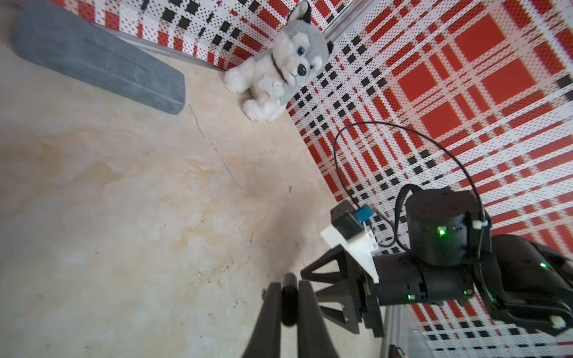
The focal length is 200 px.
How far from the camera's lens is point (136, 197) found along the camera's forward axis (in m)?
0.237

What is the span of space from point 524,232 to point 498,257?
442 millimetres

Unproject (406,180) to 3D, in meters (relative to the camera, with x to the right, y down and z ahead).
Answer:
(0.359, 0.004, 0.605)

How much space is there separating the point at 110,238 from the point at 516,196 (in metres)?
0.793

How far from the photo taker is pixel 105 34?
10.14 inches

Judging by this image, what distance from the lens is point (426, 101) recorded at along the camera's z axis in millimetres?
545

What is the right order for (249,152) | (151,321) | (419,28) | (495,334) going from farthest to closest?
(495,334)
(419,28)
(249,152)
(151,321)

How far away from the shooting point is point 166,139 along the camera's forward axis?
297 millimetres

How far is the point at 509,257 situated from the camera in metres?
0.225

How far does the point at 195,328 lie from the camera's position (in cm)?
22.5

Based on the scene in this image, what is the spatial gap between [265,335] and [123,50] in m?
0.354

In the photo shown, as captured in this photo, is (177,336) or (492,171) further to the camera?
(492,171)

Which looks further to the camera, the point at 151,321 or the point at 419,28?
the point at 419,28

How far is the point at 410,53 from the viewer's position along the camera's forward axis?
54.2 cm

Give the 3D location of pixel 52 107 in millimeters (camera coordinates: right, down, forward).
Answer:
(-246, -71, 215)

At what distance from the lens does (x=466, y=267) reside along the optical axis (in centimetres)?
22.6

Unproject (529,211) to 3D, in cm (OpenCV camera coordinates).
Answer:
(58.9, 7.3, 48.6)

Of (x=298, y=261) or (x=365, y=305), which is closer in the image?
(x=365, y=305)

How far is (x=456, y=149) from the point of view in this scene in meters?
0.533

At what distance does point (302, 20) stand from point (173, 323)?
478mm

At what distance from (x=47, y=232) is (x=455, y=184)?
762 millimetres

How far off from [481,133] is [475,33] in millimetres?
221

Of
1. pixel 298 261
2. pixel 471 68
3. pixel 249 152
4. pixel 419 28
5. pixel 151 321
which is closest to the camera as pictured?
pixel 151 321
